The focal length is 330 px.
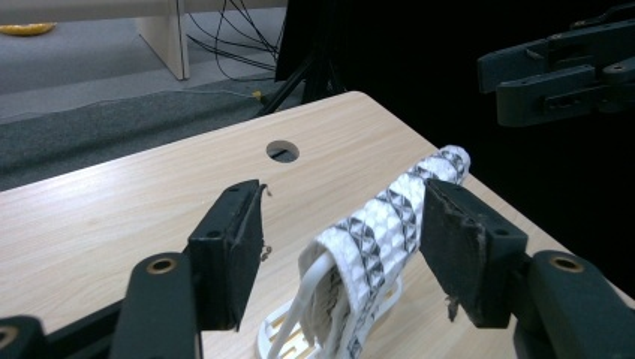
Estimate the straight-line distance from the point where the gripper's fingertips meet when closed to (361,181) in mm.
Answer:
360

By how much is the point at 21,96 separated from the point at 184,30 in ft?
2.318

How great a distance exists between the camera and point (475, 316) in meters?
0.072

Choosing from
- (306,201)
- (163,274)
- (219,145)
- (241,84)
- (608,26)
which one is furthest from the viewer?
(241,84)

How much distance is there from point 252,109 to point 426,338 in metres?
1.394

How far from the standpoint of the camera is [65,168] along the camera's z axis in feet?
3.686

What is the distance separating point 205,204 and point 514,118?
327 mm

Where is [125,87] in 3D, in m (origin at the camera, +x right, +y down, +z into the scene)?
(-0.880, -0.421, 1.484)

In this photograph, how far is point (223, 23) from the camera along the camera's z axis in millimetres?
2082

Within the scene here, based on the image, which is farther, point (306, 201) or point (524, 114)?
point (306, 201)

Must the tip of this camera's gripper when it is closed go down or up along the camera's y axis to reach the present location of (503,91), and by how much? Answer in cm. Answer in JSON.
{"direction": "up", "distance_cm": 5.1}

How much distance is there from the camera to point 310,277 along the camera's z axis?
151 mm

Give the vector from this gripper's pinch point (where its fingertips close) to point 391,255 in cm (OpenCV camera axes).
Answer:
(2.9, 3.4, 5.8)

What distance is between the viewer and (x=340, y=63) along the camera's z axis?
144.5 cm

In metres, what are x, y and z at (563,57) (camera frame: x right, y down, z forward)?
(0.152, -0.074, 0.197)

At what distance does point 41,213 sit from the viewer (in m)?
0.335

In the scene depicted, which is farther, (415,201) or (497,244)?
(415,201)

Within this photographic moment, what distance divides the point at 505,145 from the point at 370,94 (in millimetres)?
571

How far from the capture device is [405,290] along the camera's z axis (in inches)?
14.25

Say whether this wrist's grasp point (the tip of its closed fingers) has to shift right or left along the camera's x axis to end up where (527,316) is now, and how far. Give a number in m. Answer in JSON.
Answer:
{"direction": "right", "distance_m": 0.030}

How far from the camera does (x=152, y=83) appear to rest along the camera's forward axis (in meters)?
1.549

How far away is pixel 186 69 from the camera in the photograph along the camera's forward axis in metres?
1.588

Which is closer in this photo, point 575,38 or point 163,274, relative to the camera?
point 163,274

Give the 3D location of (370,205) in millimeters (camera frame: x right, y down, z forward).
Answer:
(29, 14, 174)

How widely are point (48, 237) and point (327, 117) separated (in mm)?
406

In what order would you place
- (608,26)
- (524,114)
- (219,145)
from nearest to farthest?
(524,114) → (608,26) → (219,145)

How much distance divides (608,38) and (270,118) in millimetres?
418
